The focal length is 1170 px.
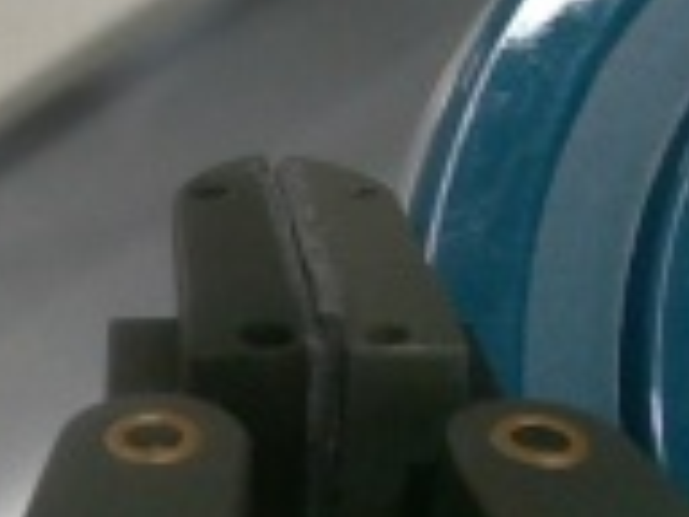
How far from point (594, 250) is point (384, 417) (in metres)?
0.046

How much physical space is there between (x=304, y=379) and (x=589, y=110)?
56mm

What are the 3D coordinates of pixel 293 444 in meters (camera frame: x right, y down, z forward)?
(-0.004, 0.014, 0.086)

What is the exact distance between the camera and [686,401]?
0.399ft

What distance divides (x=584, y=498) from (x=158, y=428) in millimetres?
28

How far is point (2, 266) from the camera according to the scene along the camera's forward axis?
15.9 centimetres

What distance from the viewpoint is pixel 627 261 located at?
0.124 metres

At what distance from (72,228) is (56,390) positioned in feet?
0.076

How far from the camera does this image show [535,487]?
7.5 cm

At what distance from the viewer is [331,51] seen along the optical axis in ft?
0.585

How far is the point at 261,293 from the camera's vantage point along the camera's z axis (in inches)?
3.66

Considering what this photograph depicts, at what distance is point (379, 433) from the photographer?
86 millimetres

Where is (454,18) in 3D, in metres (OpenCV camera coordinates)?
(0.016, -0.037, 0.184)

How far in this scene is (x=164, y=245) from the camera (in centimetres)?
16.5

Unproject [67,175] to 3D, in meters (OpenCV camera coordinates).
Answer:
(-0.040, -0.012, 0.165)

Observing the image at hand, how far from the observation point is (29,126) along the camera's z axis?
0.166m

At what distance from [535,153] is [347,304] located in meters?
0.042
